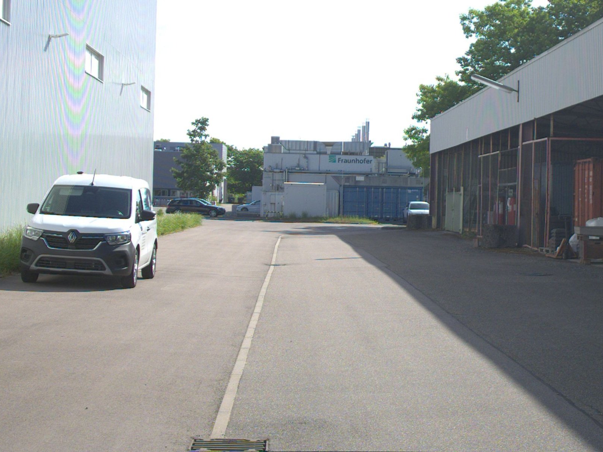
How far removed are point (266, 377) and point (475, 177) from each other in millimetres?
45694

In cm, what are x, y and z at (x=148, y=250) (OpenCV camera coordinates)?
(-249, 40, 2107)

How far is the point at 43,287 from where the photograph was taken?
19666mm

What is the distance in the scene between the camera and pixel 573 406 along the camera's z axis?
9.47m

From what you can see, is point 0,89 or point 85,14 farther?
point 85,14

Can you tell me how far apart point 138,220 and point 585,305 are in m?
7.16

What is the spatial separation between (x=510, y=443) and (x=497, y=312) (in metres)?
9.46

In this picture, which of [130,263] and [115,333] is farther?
[130,263]

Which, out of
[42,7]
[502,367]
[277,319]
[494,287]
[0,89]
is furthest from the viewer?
[42,7]

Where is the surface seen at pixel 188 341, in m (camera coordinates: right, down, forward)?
(-1.21, 1.23, 13.85)

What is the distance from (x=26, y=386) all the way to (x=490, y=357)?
4.53 meters

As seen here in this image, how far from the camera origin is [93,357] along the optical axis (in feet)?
39.9

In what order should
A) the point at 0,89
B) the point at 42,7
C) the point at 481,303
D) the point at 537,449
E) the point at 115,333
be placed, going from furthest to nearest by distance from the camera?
1. the point at 42,7
2. the point at 0,89
3. the point at 481,303
4. the point at 115,333
5. the point at 537,449

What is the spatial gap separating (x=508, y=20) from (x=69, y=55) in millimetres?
40629

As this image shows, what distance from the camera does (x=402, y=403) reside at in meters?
9.78

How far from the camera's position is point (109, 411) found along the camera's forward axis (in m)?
9.47

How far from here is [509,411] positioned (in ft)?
30.6

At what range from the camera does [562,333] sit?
14.7 metres

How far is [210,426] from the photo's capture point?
903 cm

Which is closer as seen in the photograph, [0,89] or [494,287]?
[494,287]

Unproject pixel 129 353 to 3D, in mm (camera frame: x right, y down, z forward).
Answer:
(-1665, 1228, 12546)

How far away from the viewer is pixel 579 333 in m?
14.7

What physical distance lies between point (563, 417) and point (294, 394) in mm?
2412
